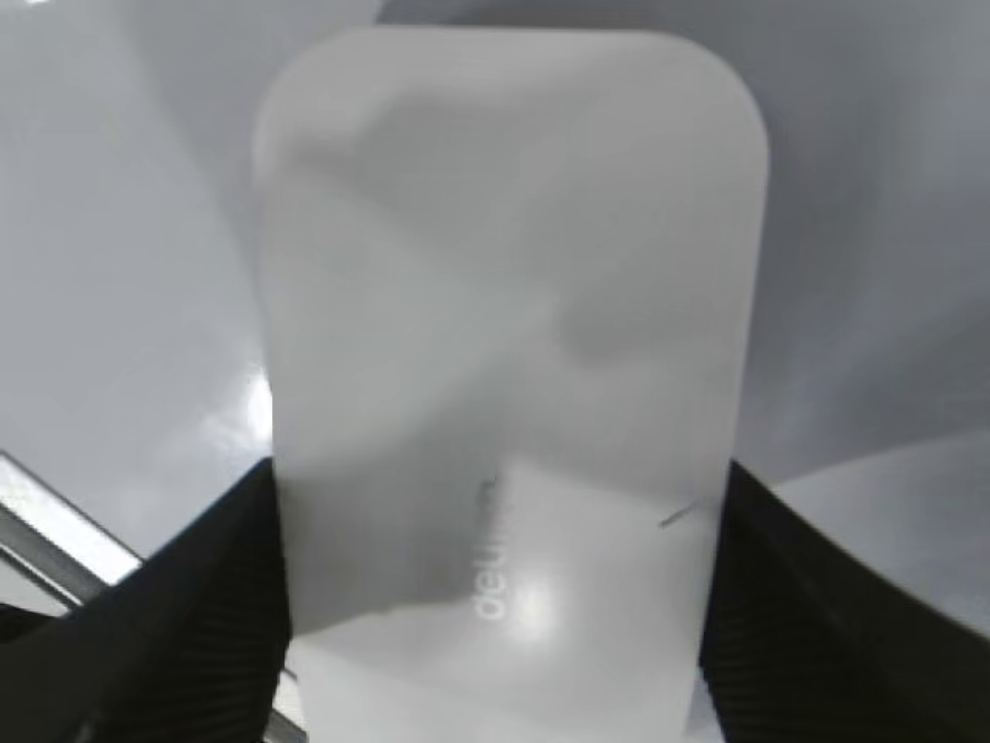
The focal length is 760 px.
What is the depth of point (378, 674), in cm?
11.4
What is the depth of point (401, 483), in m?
0.101
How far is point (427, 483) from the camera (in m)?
0.101
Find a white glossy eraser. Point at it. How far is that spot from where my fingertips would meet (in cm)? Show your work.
Where the fingertips would meet: pixel (491, 502), depth ~ 12.1 cm
White glossy eraser: pixel (511, 231), depth ~ 9.1 cm
Forward = object depth - fingertip depth = 9.1 - 12.1 = -3.0 cm
Right of the fingertips ~ 0.3 cm
Down from the fingertips ~ -3.9 cm
Straight-line distance = sqrt(forward**2 + right**2 + down**2) = sqrt((-3.0)**2 + 0.3**2 + (-3.9)**2) = 4.9 cm
